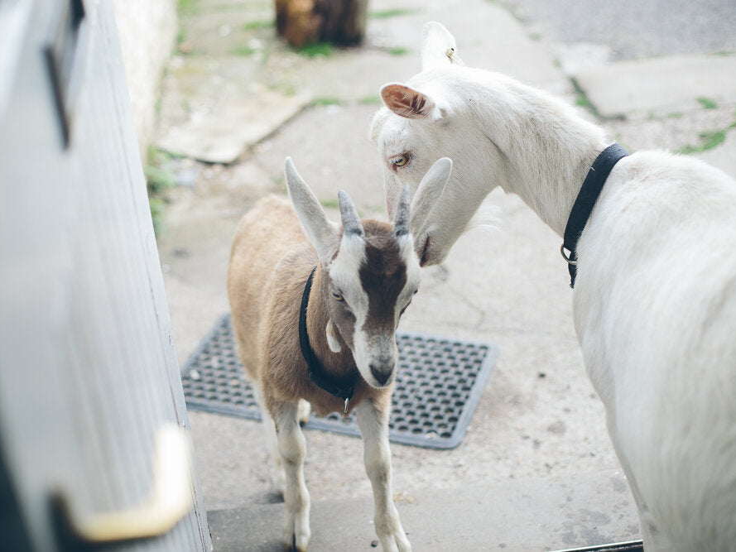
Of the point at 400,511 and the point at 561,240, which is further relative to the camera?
the point at 561,240

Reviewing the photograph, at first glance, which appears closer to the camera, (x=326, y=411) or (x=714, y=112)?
(x=326, y=411)

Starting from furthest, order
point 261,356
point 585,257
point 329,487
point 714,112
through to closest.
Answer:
point 714,112, point 329,487, point 261,356, point 585,257

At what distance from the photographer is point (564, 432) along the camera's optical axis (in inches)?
141

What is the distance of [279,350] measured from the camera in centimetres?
272

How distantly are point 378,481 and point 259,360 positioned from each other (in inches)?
26.6

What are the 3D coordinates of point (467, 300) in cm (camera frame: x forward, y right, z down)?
(468, 64, 16)

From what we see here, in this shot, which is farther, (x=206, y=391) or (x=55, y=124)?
(x=206, y=391)

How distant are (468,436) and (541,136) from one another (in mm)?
1647

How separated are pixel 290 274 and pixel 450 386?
138 cm

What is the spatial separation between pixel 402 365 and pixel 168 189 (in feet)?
9.50

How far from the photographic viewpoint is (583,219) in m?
2.49

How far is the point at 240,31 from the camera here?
918 cm

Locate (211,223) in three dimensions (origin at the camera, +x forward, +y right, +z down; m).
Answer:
(5.56, -1.19, -0.40)

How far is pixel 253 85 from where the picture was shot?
774 cm

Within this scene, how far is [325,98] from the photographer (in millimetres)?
7395

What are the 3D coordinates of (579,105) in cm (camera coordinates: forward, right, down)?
(660, 193, -156)

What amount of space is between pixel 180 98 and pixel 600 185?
19.4ft

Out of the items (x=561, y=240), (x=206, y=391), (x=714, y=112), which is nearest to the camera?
(x=206, y=391)

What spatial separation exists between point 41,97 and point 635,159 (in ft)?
6.37

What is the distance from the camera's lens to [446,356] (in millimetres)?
4181

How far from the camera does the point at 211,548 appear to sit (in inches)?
100

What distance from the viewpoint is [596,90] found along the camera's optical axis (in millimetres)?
6774
